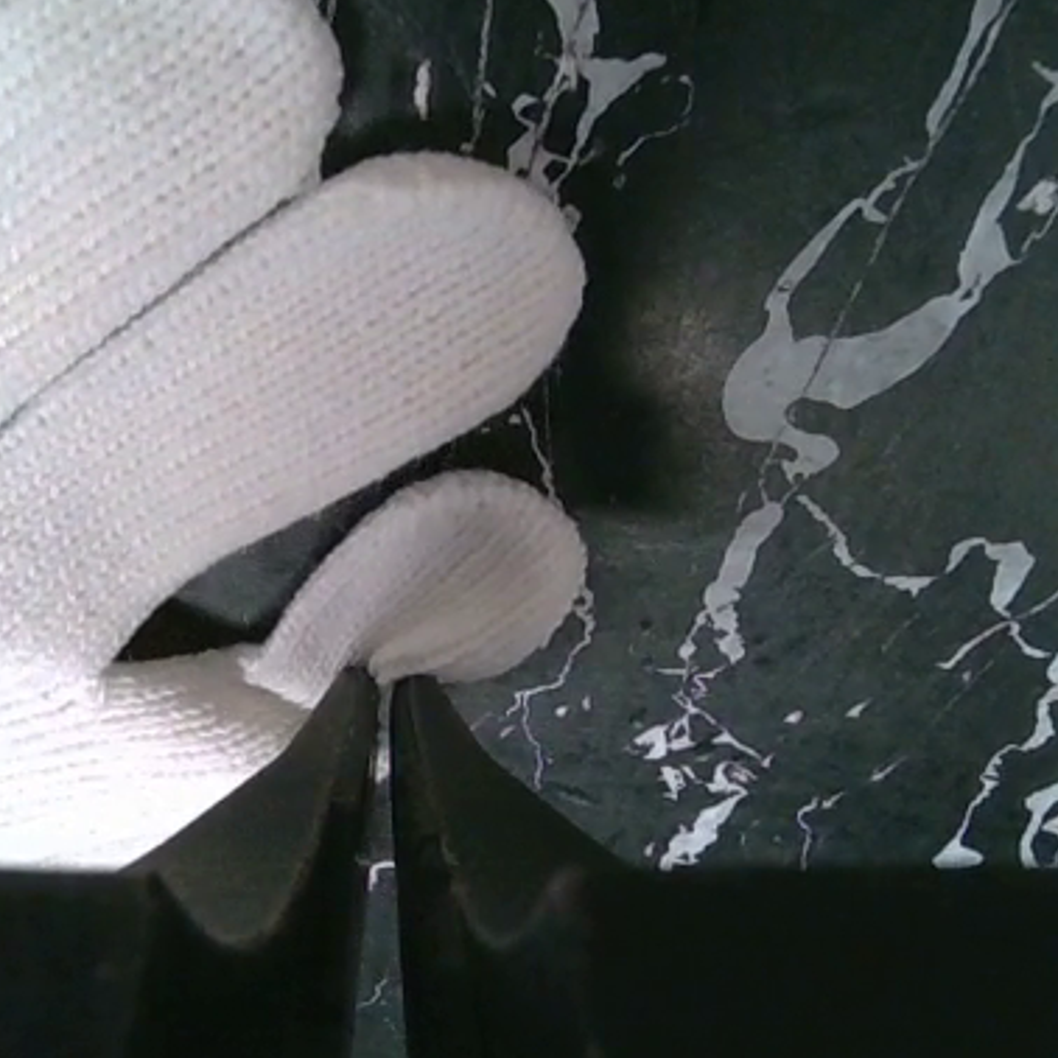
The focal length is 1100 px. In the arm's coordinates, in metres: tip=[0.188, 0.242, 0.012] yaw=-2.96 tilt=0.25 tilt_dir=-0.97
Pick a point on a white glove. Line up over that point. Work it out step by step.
White glove: pixel (446, 575)
Spot straight below the gripper: (389, 674)
Offset right in the picture ≈ 0.007 m
Offset up in the picture ≈ 0.023 m
Picture right, in the arm's axes = (cos(yaw), sin(yaw)) = (cos(-2.96), sin(-2.96)) = (-0.984, -0.181)
Picture up, in the arm's axes = (-sin(yaw), cos(yaw)) = (0.181, -0.984)
Move = offset right · picture right + offset up · picture up = 0.007 · (-0.984, -0.181) + 0.023 · (0.181, -0.984) = (-0.003, -0.024) m
Target = tip + move = (0.188, 0.242) + (-0.003, -0.024) = (0.185, 0.218) m
Length of the move = √((-0.003)² + (-0.024)²) = 0.024 m
Lined up before the move (within 0.02 m)? 0.024 ≥ 0.02, so no
